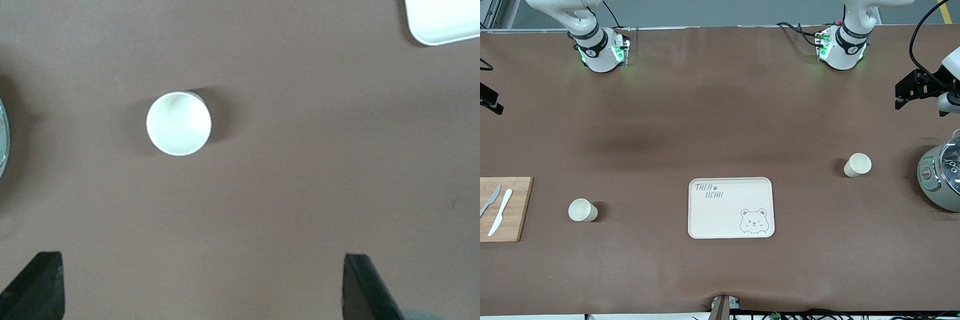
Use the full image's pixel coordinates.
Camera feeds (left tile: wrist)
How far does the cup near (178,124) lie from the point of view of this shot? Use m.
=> Around 0.561 metres.
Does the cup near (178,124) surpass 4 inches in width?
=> no
